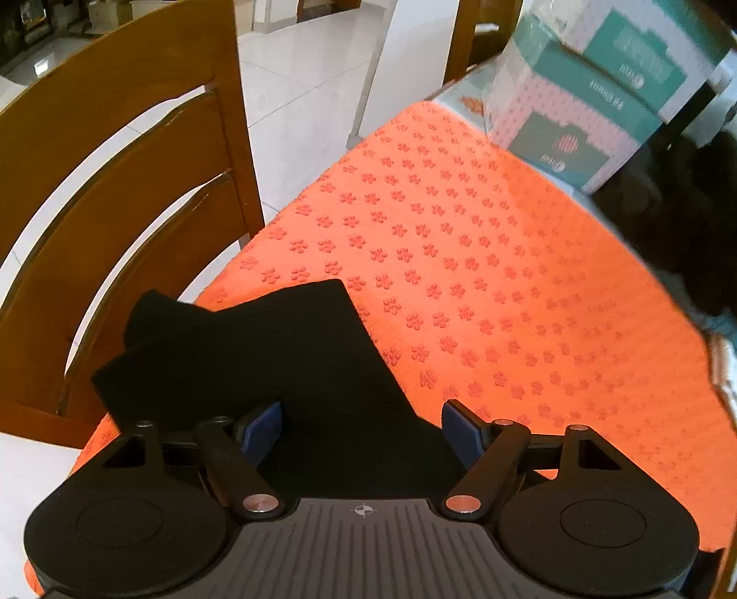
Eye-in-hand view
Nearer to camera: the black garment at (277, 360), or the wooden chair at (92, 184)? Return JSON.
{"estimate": "black garment"}
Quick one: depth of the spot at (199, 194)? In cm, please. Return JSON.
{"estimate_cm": 34.7}
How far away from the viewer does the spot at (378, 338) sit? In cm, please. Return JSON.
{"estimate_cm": 21.5}
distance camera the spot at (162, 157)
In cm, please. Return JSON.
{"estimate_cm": 26.9}
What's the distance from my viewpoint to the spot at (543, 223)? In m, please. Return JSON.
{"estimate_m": 0.299}
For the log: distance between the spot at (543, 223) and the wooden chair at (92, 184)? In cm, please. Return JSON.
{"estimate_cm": 43.0}
